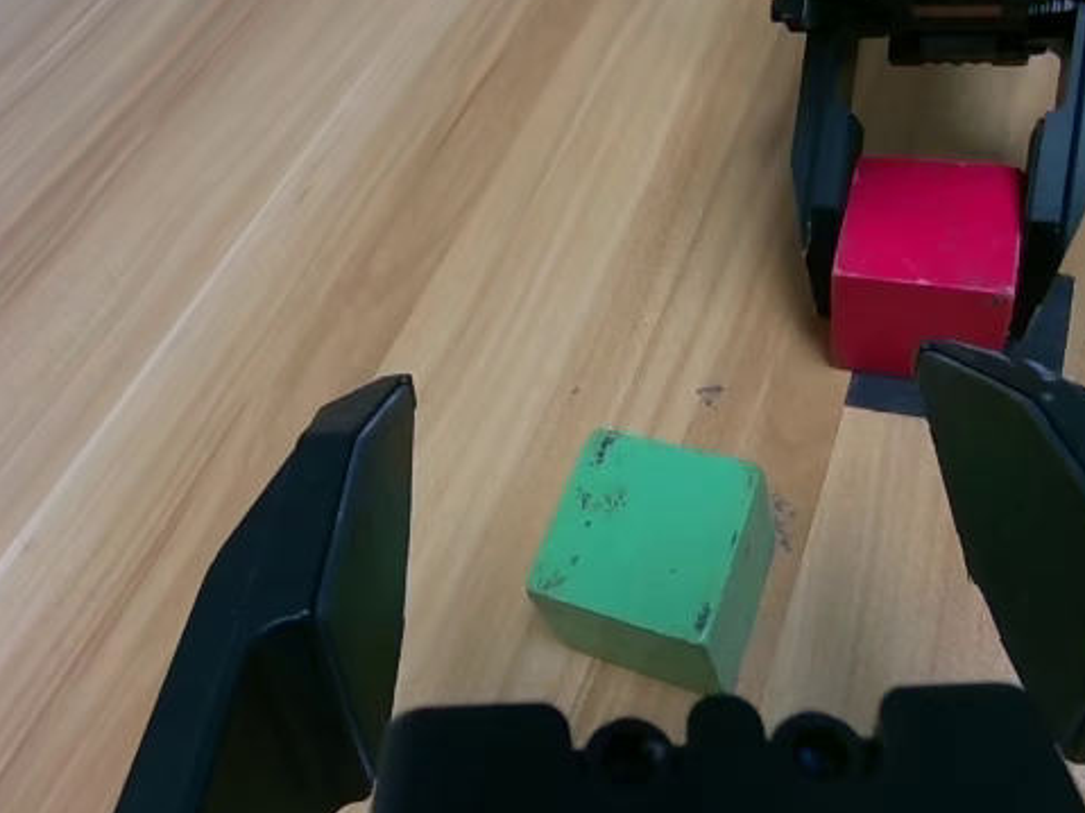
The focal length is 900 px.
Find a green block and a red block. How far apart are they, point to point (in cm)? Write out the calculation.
Green block: pixel (651, 569), depth ≈ 18.3 cm
Red block: pixel (927, 263), depth ≈ 21.1 cm
Offset across the image ≈ 9.5 cm
Depth offset = 21.1 − 18.3 = 2.8 cm
Straight-line distance = √(offset across the image² + depth offset²) = √(9.5² + 2.8²) = 9.9 cm
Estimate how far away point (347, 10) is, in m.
0.403
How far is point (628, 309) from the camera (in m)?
0.278
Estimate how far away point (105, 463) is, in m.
0.292
